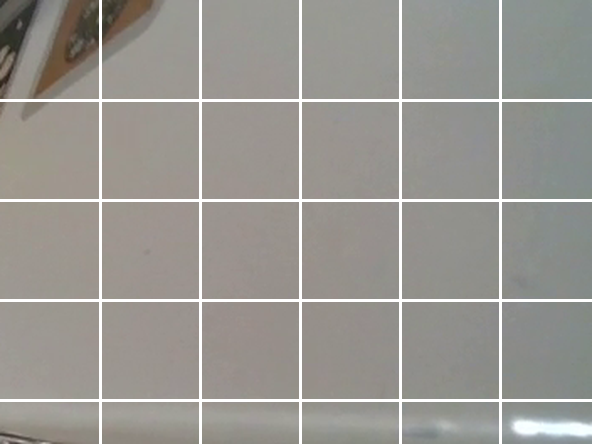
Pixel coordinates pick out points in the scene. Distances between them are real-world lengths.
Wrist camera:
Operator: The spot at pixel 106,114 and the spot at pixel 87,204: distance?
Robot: 0.5 inches
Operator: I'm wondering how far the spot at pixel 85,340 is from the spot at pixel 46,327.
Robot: 0.4 inches
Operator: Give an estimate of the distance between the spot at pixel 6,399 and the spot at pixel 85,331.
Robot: 0.6 inches
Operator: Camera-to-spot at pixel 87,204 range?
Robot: 3.0 inches
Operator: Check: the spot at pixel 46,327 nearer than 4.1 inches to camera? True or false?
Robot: True
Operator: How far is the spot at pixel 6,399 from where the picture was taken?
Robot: 2.8 inches
